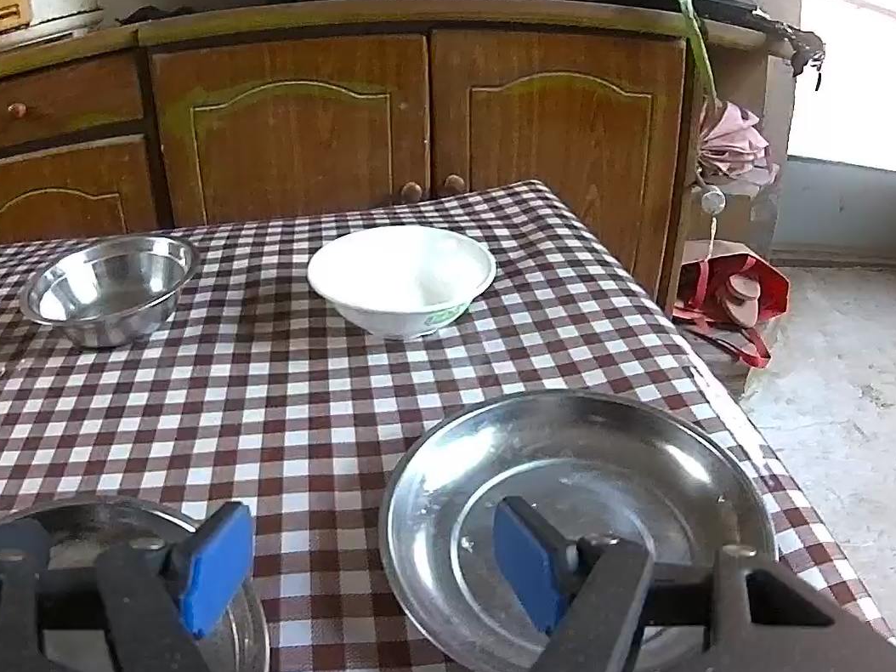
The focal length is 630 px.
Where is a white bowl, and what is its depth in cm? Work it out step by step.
Position in the image: (404, 280)
Edges: (309, 282), (490, 282)
Size in pixels = 490 - 309 = 181 px
Real size ~ 14.5 cm
Depth = focal length * real size / size in pixels = 630 * 14.5 / 181 = 50.5 cm
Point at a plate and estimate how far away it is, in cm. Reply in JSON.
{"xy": [603, 464], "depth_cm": 36.4}
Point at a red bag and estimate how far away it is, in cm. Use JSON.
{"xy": [734, 291], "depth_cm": 108.5}
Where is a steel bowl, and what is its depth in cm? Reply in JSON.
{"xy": [106, 295], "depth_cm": 56.1}
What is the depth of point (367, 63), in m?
0.757
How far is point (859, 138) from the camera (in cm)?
143.4
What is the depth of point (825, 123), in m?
1.416
